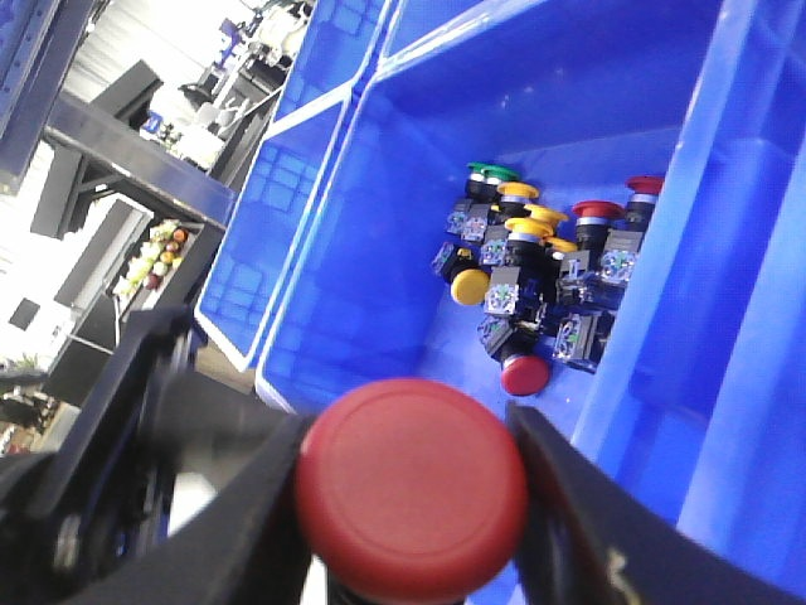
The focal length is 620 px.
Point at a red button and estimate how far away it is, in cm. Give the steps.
Position in the image: (412, 484)
Opposite edges: (296, 492), (525, 492)
Size in the image = 525 − 296 = 229 px
Actual size ≈ 3.5 cm
Distance = focal length × actual size / size in the image = 620 × 3.5 / 229 = 9.5 cm
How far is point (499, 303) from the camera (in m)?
0.492
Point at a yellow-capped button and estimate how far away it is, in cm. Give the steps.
Position in the image: (469, 289)
Opposite edges: (466, 304), (473, 269)
Size in the image = √((473 − 466)² + (304 − 269)²) = 36 px
Actual size ≈ 3.4 cm
Distance = focal length × actual size / size in the image = 620 × 3.4 / 36 = 58.6 cm
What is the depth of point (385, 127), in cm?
60.6
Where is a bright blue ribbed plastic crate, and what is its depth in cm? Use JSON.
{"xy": [292, 164], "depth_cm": 101.4}
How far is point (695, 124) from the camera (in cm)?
23.6
